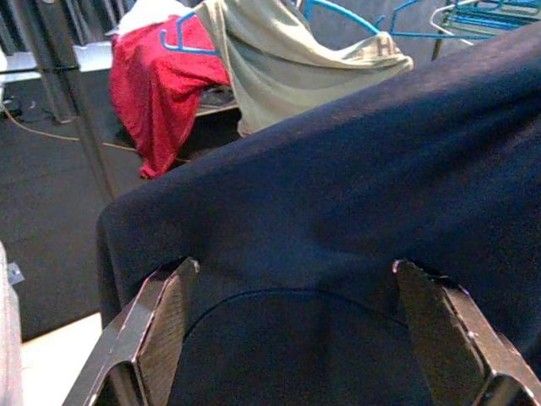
<question>Which one is farther, camera-wise: pixel (262, 295) or pixel (368, 140)?
A) pixel (368, 140) B) pixel (262, 295)</question>
<answer>B) pixel (262, 295)</answer>
<question>I need the actual distance from pixel (492, 370) to pixel (434, 235), not the on-screen one.
A) 0.09 m B) 0.04 m C) 0.06 m</question>
<answer>B) 0.04 m</answer>
<question>What's the z-distance of pixel (292, 291) from the camera?
A) 0.12 m B) 0.07 m</question>
<answer>A) 0.12 m</answer>
<question>Is pixel (422, 176) less than 0.06 m out from the lens?
A) No B) Yes</question>
<answer>A) No</answer>
<question>I need the actual distance from pixel (422, 176) to pixel (368, 140), not the on-screen one. No need to be exact.</question>
<answer>0.02 m</answer>
<question>Pixel (434, 235) vs pixel (492, 370): is the first one farther from the camera?
A) Yes B) No</question>
<answer>A) Yes</answer>
